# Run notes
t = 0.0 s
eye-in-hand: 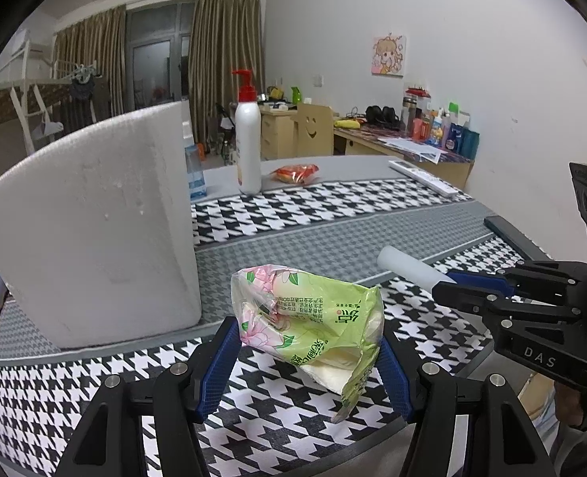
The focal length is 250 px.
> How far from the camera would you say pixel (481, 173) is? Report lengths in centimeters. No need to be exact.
around 91 centimetres
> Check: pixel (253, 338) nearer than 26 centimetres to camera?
yep
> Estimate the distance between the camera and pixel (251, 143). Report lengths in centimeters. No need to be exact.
around 34 centimetres
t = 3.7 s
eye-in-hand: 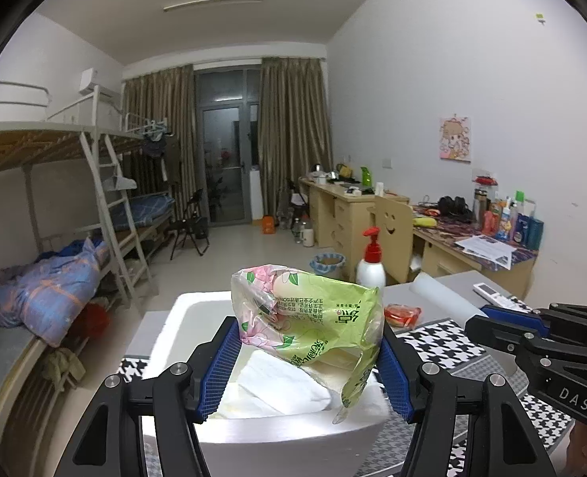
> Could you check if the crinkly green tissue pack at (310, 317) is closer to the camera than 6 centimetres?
nope
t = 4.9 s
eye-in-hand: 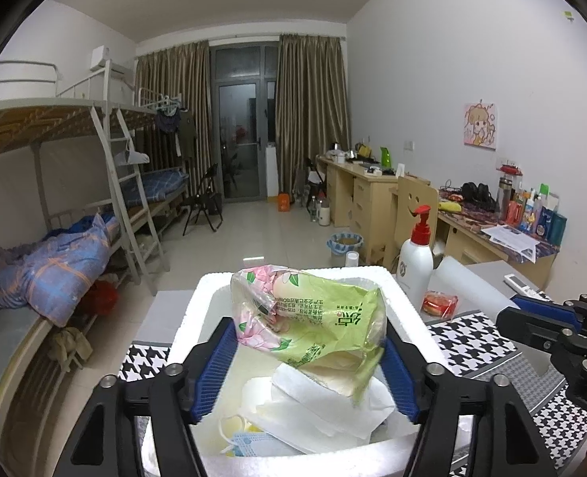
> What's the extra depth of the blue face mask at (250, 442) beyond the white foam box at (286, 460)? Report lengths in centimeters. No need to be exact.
around 6 centimetres
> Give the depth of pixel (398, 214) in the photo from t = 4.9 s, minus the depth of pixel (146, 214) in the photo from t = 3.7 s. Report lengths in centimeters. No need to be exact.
-140 centimetres
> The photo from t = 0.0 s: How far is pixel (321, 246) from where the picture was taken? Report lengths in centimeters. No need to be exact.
around 28 centimetres
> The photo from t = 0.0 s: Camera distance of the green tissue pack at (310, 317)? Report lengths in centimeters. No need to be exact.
around 9 centimetres
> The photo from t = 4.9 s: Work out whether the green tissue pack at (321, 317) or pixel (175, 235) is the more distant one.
pixel (175, 235)
